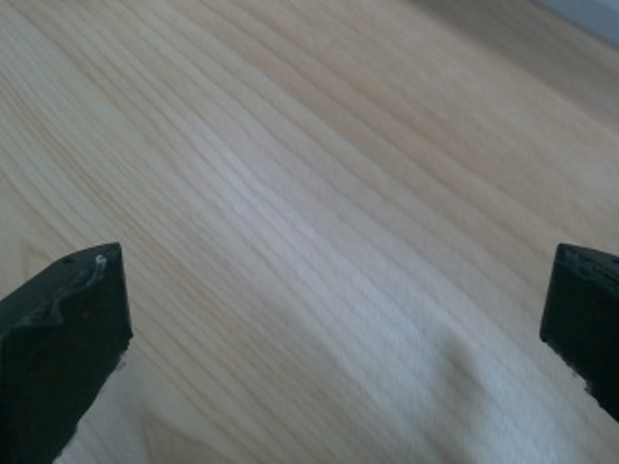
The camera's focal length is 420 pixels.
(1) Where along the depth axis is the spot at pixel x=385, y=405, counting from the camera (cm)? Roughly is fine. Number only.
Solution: 12
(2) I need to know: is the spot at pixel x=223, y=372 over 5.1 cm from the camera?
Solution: yes
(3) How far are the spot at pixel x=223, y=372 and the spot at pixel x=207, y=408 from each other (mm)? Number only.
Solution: 11
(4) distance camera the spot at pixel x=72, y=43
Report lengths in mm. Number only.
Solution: 185
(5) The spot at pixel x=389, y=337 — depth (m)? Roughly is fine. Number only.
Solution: 0.13
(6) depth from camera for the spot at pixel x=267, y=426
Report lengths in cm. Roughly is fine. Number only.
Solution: 12
